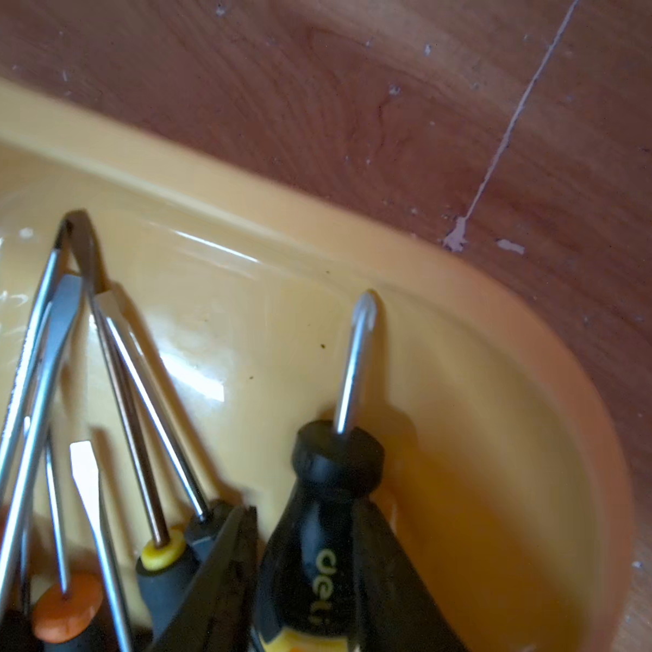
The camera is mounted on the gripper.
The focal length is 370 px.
On a centred gripper, which side is a bumper pad against the shallow yellow plastic storage box seen at <215, 297> least needed, right or left? Right
A hand reaching in from which edge of the photo is less likely to knock the shallow yellow plastic storage box seen at <215, 297>, right or left? Right
